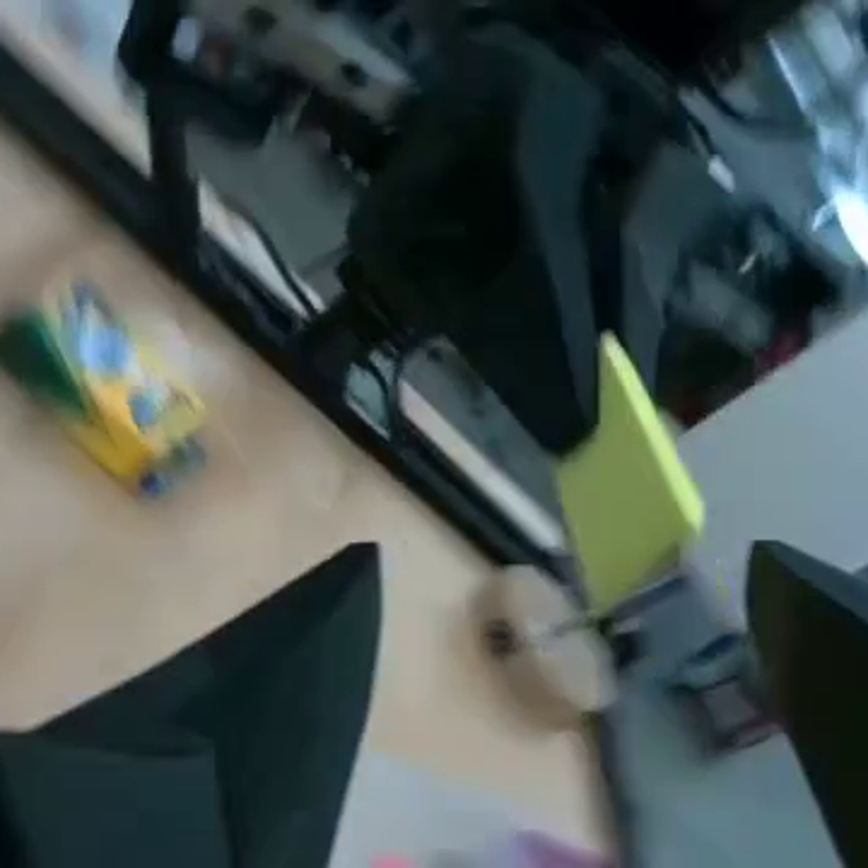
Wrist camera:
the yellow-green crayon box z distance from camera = 0.384 metres
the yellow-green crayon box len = 0.120 metres
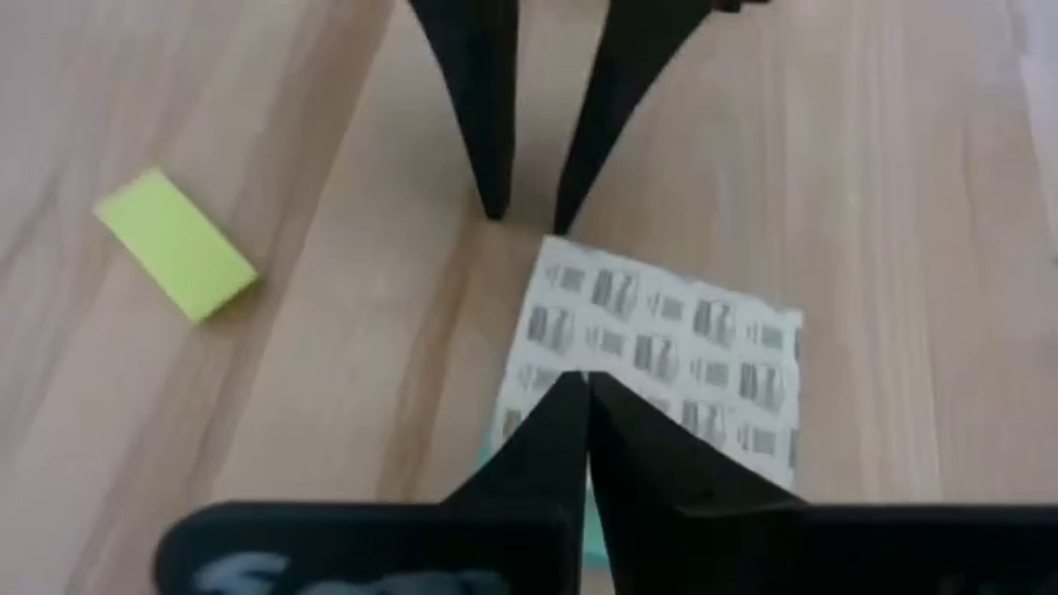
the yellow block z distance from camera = 0.140 metres
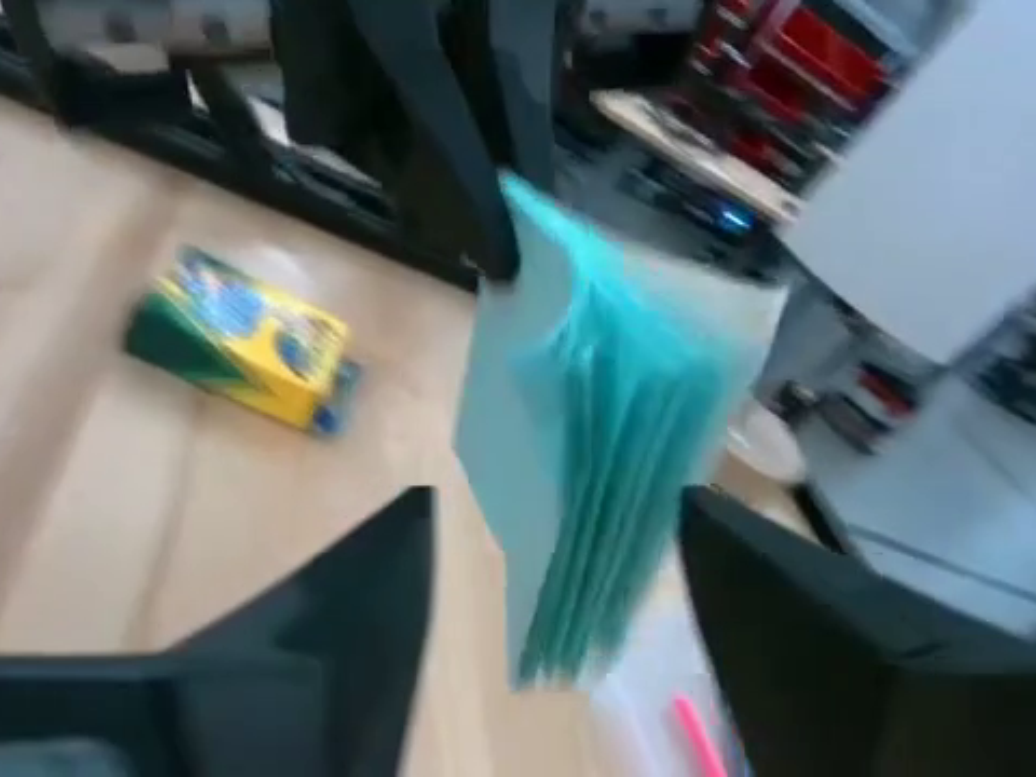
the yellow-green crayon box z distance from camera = 0.341 metres
